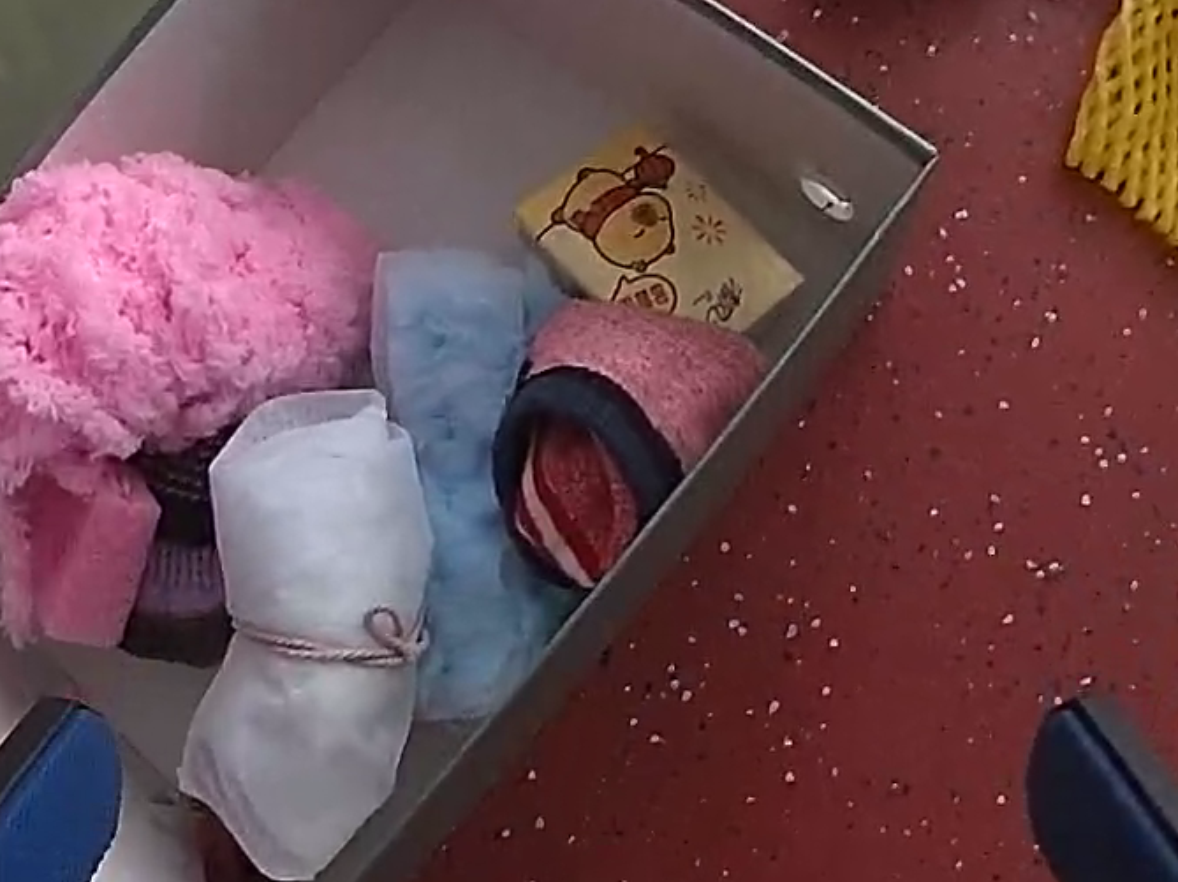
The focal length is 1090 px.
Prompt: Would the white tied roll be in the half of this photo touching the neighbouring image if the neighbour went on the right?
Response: no

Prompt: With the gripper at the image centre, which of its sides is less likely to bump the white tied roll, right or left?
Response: right

